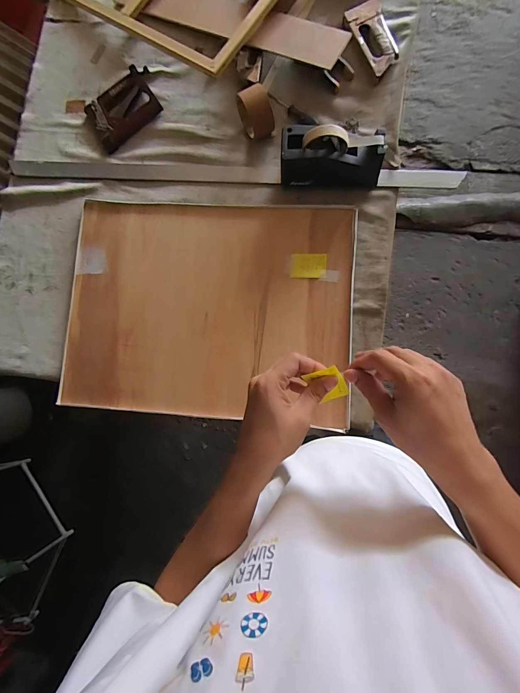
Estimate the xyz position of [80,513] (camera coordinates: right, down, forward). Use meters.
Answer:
(-0.795, 0.742, 1.429)

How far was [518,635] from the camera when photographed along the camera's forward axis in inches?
7.68

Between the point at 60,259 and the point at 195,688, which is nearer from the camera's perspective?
the point at 195,688

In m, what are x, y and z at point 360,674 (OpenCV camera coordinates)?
(0.058, 0.188, 0.185)

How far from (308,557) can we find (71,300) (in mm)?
691

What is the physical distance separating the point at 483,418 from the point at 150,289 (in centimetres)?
135.8

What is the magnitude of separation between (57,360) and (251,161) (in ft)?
2.038

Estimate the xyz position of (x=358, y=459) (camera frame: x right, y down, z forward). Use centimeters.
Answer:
(14.3, 16.6, 47.0)

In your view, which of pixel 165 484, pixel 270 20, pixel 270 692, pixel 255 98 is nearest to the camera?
pixel 270 692

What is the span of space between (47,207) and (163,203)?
0.281 m

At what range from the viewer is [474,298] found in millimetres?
1395

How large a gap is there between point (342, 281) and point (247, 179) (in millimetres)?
318

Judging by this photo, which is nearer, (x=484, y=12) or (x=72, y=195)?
(x=72, y=195)

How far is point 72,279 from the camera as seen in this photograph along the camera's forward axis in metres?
0.720

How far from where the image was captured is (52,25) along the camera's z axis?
32.15 inches

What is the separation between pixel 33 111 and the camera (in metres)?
0.792

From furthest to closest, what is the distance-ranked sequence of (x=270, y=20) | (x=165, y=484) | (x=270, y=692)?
(x=165, y=484)
(x=270, y=20)
(x=270, y=692)

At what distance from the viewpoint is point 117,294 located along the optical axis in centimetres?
70.3

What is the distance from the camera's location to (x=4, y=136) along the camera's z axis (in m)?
1.085

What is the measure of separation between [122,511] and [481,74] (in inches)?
101.84

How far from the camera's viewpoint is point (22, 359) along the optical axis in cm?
71.8

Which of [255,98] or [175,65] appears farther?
[175,65]

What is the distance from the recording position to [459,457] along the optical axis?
26.5cm
